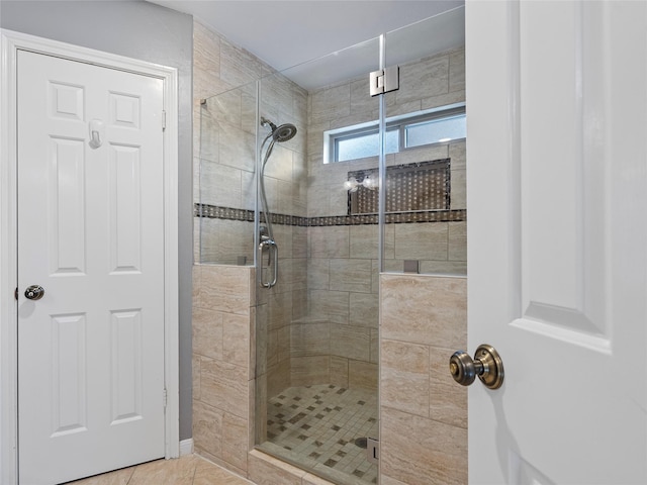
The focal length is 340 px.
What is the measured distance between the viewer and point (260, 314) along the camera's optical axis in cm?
183

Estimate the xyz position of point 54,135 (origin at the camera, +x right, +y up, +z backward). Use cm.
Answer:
(-132, 52, -164)

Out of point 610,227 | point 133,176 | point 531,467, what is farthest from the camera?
point 133,176

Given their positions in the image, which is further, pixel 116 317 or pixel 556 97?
pixel 116 317

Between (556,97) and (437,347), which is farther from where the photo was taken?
(437,347)

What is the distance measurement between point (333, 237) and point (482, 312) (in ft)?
4.36

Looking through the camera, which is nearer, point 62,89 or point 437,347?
point 437,347

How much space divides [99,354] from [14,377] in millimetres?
332

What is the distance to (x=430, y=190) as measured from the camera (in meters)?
1.49

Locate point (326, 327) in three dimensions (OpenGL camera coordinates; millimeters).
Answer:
(15, -501, -1970)

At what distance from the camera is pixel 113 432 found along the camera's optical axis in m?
1.78

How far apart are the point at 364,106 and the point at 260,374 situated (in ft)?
4.88

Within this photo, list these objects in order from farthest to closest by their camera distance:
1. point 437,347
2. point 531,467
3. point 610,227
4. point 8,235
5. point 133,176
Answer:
point 133,176, point 8,235, point 437,347, point 531,467, point 610,227

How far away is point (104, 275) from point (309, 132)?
52.9 inches

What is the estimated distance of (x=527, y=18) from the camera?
0.52m

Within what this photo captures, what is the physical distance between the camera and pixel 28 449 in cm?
159

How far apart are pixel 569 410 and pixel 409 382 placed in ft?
3.10

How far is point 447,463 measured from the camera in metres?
1.25

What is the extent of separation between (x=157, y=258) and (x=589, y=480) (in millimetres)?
1958

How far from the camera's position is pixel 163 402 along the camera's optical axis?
6.22 ft

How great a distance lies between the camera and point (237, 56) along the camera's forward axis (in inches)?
89.6

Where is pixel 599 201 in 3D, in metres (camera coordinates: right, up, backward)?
(0.34, 0.05, -0.41)

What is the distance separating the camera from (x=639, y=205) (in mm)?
365
